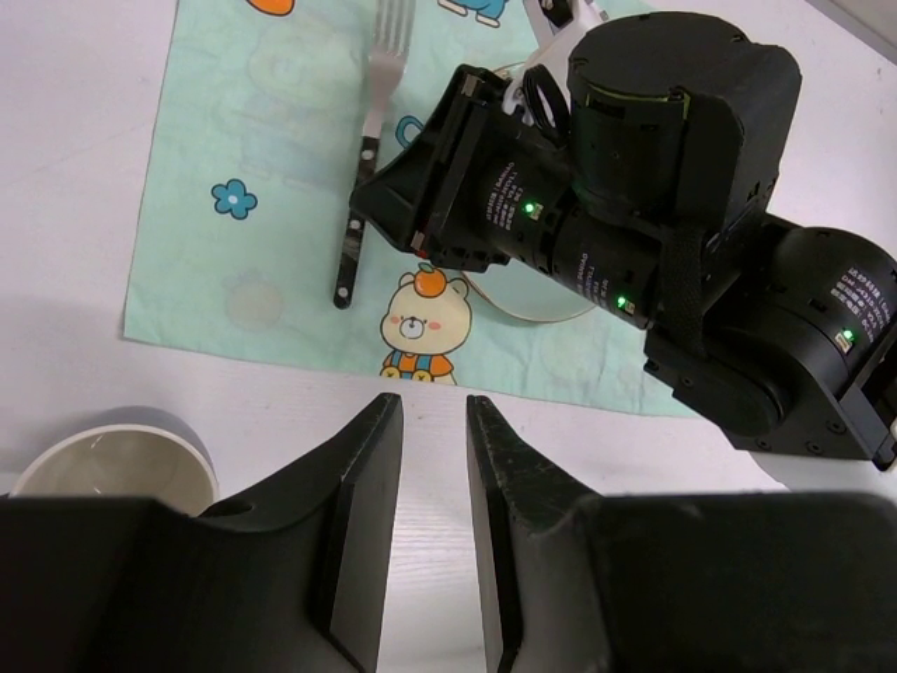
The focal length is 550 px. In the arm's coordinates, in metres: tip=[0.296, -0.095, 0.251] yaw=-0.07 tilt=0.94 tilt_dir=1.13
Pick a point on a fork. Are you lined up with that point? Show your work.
Fork: at (387, 59)
Where the gripper would land if it went straight down: (284, 359)
Offset right in the image: about 0.072 m
Offset up in the image: about 0.209 m
Image right, in the arm's axes = (cos(yaw), sin(yaw)) = (cos(-0.07), sin(-0.07)) = (0.998, -0.070)
Image up, in the arm's axes = (-sin(yaw), cos(yaw)) = (0.070, 0.998)
Move = offset right * image right + offset up * image up = 0.072 * (0.998, -0.070) + 0.209 * (0.070, 0.998) = (0.086, 0.204) m
Goal = tip + move = (0.296, -0.095) + (0.086, 0.204) = (0.382, 0.109) m
Distance to move = sqrt(0.086^2 + 0.204^2) = 0.221 m
Lined up (within 0.02 m)? 0.221 >= 0.02, so no
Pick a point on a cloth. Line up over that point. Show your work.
Cloth: at (257, 139)
Where the gripper would land if it went straight down: (284, 359)
Offset right in the image: about -0.015 m
Offset up in the image: about 0.142 m
Image right, in the arm's axes = (cos(yaw), sin(yaw)) = (cos(-0.07), sin(-0.07)) = (0.998, -0.070)
Image up, in the arm's axes = (-sin(yaw), cos(yaw)) = (0.070, 0.998)
Move = offset right * image right + offset up * image up = -0.015 * (0.998, -0.070) + 0.142 * (0.070, 0.998) = (-0.005, 0.143) m
Goal = tip + move = (0.296, -0.095) + (-0.005, 0.143) = (0.291, 0.048) m
Distance to move = sqrt((-0.005)^2 + 0.143^2) = 0.143 m
Lined up already (within 0.02 m)? 0.143 >= 0.02, so no
